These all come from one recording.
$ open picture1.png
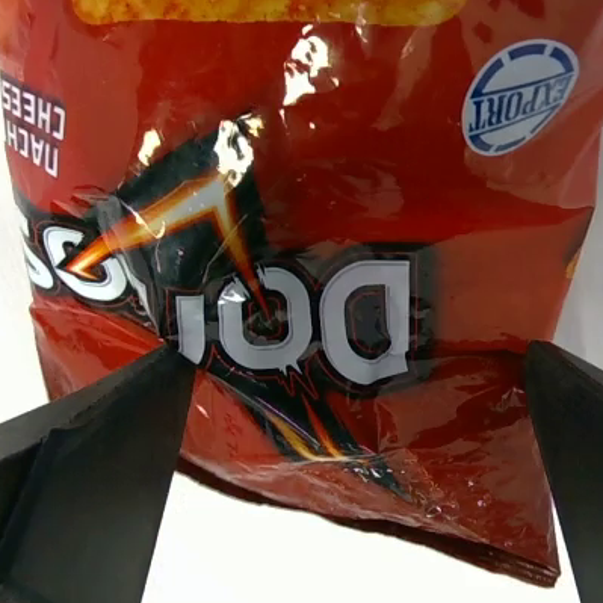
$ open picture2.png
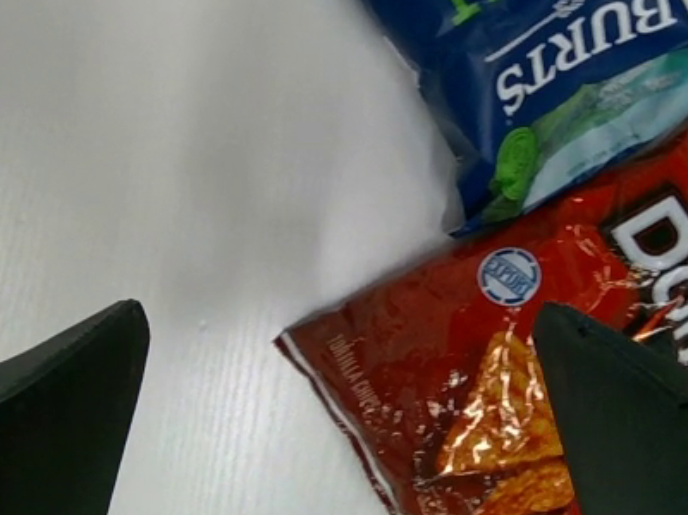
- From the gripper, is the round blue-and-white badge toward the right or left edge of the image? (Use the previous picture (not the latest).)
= right
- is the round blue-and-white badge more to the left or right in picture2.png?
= right
